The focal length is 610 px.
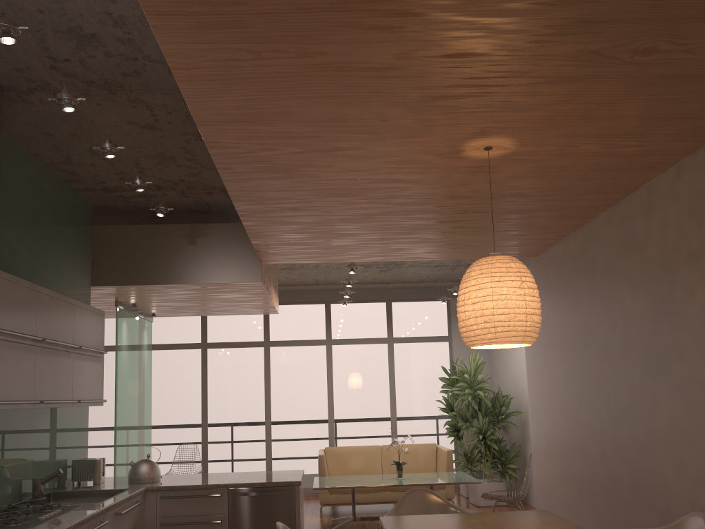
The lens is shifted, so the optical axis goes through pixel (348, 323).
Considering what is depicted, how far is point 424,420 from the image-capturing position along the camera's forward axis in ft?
32.6

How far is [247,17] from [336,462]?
23.6ft

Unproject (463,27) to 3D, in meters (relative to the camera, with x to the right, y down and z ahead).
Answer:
(0.40, -1.02, 2.10)

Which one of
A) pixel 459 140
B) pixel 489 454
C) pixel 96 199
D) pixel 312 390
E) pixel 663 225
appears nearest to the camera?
pixel 459 140

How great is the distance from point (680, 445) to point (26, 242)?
450cm

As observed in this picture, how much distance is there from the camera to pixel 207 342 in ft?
32.6

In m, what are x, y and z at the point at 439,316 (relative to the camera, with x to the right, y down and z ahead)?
(1.53, -0.12, 10.16)

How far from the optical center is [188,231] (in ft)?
18.6

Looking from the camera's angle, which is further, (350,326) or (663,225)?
(350,326)

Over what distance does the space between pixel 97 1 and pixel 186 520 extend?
354 centimetres

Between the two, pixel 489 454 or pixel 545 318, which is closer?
pixel 545 318

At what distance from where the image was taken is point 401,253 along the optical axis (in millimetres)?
5412

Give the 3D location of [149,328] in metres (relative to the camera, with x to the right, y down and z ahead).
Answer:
(-2.47, 0.07, 7.54)

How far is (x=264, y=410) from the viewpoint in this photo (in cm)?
985

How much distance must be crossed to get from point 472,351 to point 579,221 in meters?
5.68

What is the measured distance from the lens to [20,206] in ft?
14.1

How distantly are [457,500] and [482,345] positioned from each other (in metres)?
6.43

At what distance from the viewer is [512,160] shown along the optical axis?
10.9 feet

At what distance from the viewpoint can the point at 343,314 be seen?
33.1 ft

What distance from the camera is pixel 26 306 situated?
3.56m

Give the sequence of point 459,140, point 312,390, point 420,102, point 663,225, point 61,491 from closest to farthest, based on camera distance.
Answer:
point 420,102
point 459,140
point 663,225
point 61,491
point 312,390

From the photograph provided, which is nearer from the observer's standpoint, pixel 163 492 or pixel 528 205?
pixel 528 205

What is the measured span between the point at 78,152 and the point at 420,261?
5064mm
